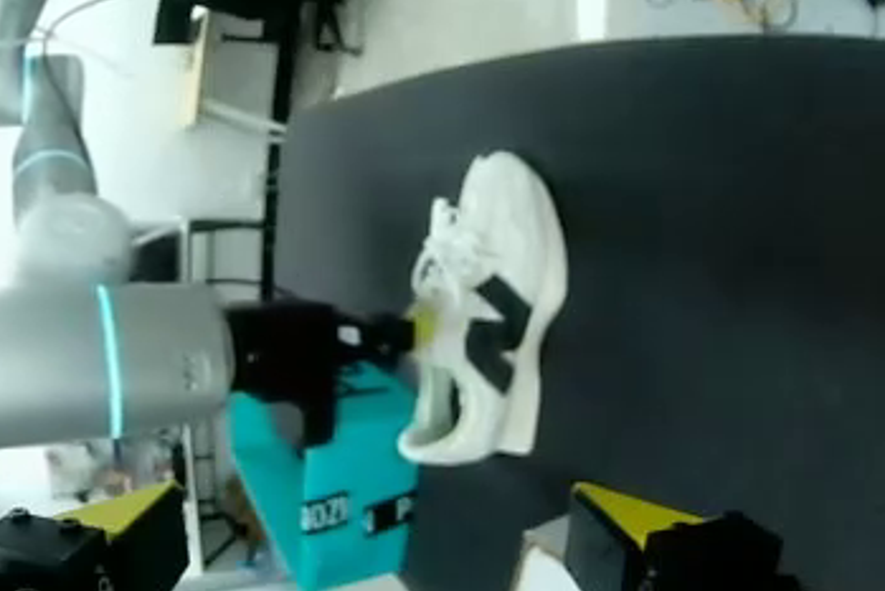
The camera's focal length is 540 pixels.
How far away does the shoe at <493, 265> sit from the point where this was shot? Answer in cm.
44 centimetres

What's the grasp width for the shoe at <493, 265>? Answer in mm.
118 millimetres

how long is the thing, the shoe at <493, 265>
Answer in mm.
276 millimetres

